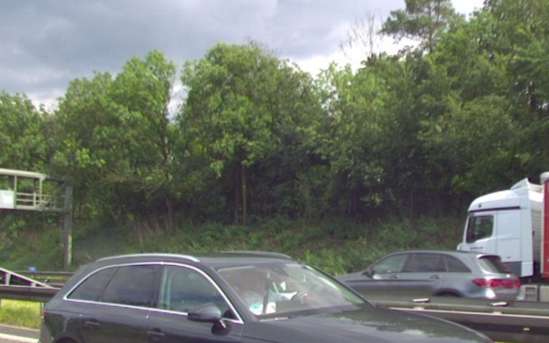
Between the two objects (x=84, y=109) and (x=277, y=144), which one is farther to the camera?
(x=84, y=109)

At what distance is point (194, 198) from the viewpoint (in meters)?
59.5

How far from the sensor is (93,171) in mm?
59696

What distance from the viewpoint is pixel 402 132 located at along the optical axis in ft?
151

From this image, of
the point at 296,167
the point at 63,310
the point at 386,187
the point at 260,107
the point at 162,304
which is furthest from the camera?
the point at 260,107

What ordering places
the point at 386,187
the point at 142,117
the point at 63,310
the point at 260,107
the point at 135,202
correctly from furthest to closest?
the point at 135,202, the point at 142,117, the point at 260,107, the point at 386,187, the point at 63,310

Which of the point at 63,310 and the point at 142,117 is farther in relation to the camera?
the point at 142,117

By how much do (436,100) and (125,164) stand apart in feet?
103

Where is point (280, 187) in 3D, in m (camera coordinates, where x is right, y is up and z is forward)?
(0.48, -1.12, 50.39)

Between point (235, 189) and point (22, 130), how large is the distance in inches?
1178

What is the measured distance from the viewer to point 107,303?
701 cm

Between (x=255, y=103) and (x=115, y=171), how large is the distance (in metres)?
14.1

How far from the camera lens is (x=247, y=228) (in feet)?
173

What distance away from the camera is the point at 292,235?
48180mm

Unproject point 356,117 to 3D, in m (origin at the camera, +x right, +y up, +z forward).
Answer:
(5.75, 3.64, 49.49)

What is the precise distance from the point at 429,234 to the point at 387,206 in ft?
13.5

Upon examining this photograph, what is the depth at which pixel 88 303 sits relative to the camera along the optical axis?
6.02 m

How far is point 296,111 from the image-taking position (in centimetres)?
5230

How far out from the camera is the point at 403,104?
141 feet

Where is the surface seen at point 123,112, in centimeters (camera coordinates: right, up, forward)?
(-1182, 449, 5621)

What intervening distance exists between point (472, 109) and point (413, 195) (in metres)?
7.89

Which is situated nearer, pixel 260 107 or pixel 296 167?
pixel 296 167

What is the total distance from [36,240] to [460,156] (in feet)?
144
